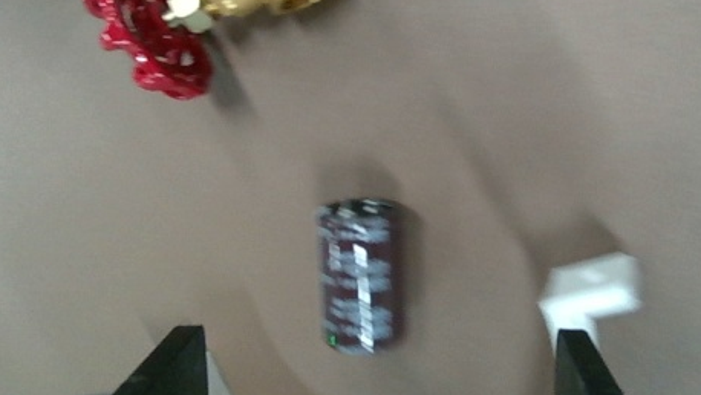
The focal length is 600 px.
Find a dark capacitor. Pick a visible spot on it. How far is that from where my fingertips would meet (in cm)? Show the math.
Where the fingertips would meet: at (380, 361), depth: about 16.4 cm
Dark capacitor: at (363, 273), depth: about 19.4 cm
Ahead = object depth - fingertip depth = 19.4 - 16.4 = 3.0 cm
Right of the fingertips: about -0.8 cm
Down from the fingertips: about -1.8 cm
Total distance = sqrt(ahead^2 + right^2 + down^2) = sqrt(3.0^2 + (-0.8)^2 + (-1.8)^2) = 3.6 cm
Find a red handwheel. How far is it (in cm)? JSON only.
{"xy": [150, 39], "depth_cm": 18.9}
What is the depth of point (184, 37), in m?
0.20
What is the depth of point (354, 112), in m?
0.21
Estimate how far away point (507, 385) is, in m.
0.21
